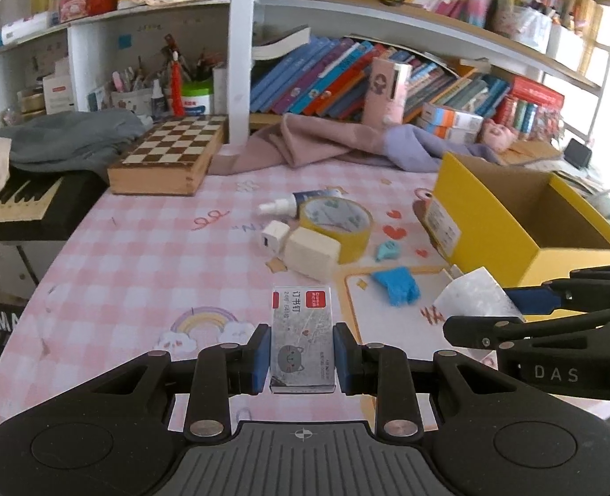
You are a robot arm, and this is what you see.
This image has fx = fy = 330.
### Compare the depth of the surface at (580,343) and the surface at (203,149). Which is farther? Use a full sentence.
In terms of distance to the camera, between the surface at (580,343) and the surface at (203,149) the larger belongs to the surface at (203,149).

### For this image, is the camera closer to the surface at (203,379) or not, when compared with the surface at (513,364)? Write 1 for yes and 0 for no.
1

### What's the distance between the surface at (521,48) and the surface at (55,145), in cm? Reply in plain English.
Straight-line distance, the surface at (521,48) to the surface at (55,145): 99.4 cm.

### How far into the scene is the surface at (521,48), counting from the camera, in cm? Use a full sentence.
The depth of the surface at (521,48) is 53.2 cm.

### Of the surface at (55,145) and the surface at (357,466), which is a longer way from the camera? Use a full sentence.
Comparing the surface at (357,466) and the surface at (55,145), the more distant object is the surface at (55,145).

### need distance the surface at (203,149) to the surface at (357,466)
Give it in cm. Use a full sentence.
The surface at (203,149) and the surface at (357,466) are 53.4 cm apart.

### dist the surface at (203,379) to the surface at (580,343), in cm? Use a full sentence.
The vector from the surface at (203,379) to the surface at (580,343) has a length of 13.1 cm.

